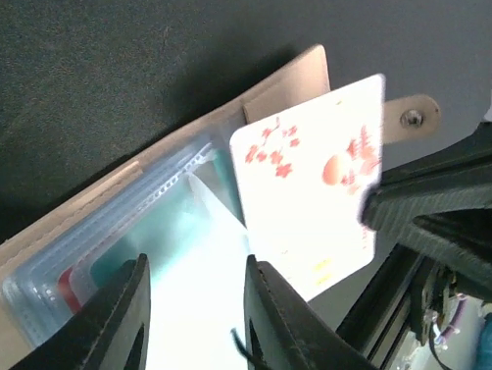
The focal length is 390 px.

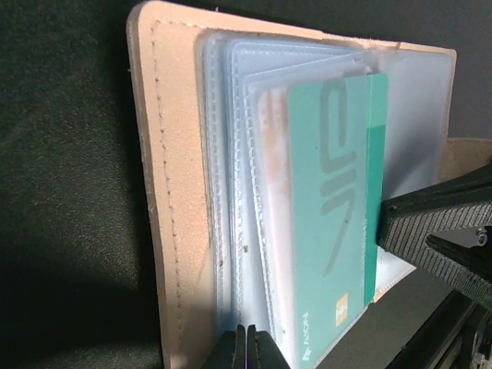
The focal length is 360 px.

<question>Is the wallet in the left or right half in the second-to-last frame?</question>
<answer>left</answer>
